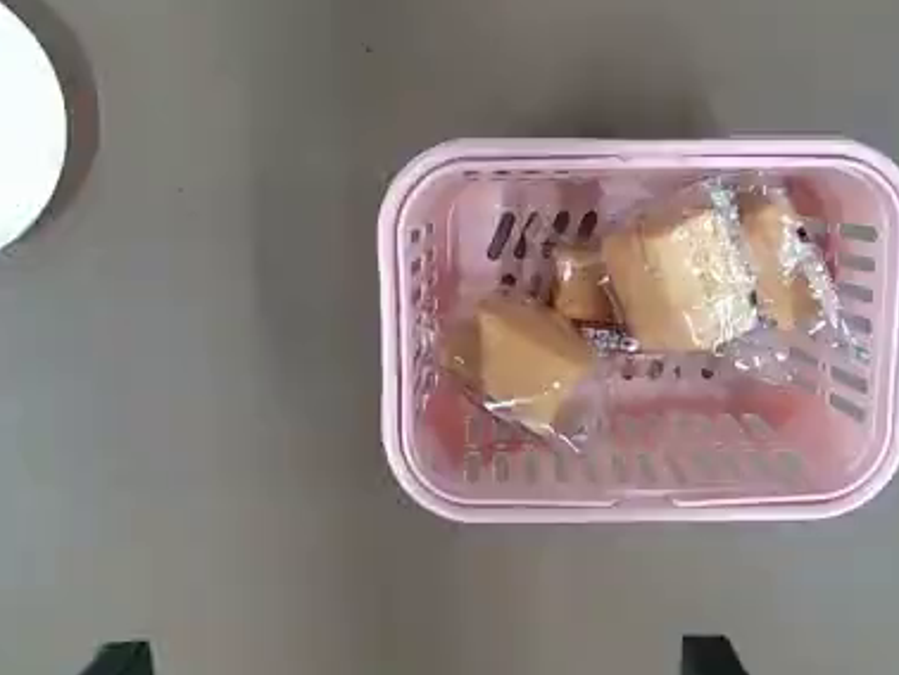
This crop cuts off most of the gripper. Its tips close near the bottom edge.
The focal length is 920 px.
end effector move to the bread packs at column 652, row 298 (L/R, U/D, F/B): 10.7 cm right, 2.6 cm up and 37.2 cm forward
